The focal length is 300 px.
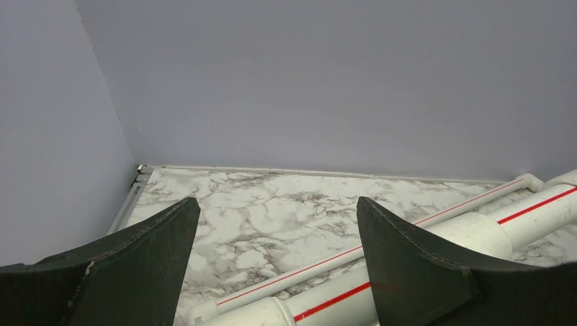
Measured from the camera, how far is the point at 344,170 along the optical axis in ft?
2.557

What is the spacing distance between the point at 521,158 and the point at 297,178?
58.1 centimetres

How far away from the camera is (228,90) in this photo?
0.627m

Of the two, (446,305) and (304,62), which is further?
(304,62)

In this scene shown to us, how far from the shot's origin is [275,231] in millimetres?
621

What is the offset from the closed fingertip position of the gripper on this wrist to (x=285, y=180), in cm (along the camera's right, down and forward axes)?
(-0.8, 1.6, 59.2)

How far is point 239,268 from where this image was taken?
549mm

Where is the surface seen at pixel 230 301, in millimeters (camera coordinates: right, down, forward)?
(-100, 220, 478)

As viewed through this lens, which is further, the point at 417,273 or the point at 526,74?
the point at 526,74

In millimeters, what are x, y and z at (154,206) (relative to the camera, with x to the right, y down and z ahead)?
(-303, 88, 647)

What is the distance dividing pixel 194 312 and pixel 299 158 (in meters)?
0.424

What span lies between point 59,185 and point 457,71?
77.0 cm

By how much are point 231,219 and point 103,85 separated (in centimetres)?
38.6

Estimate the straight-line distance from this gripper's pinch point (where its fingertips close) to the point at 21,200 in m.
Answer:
0.462

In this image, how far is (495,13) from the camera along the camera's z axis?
0.525 meters

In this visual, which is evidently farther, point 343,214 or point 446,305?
point 343,214

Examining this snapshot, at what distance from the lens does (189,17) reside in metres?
0.530

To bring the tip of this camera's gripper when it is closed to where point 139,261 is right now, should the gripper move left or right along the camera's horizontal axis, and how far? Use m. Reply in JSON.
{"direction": "left", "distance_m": 0.039}

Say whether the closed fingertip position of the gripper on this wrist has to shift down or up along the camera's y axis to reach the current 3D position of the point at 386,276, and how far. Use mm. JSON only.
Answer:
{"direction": "down", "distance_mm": 21}

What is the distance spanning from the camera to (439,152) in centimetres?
73.8

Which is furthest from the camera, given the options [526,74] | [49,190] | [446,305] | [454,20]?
[526,74]

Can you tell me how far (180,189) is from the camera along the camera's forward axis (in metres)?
0.689

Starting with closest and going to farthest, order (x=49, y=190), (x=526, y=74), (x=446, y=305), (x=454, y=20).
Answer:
(x=446, y=305) → (x=49, y=190) → (x=454, y=20) → (x=526, y=74)

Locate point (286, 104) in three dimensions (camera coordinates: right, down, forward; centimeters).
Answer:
(-1.2, -13.7, 64.8)

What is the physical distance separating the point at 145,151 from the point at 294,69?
42.9 centimetres

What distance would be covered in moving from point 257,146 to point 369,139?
0.893 ft

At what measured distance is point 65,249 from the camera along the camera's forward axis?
50.6cm
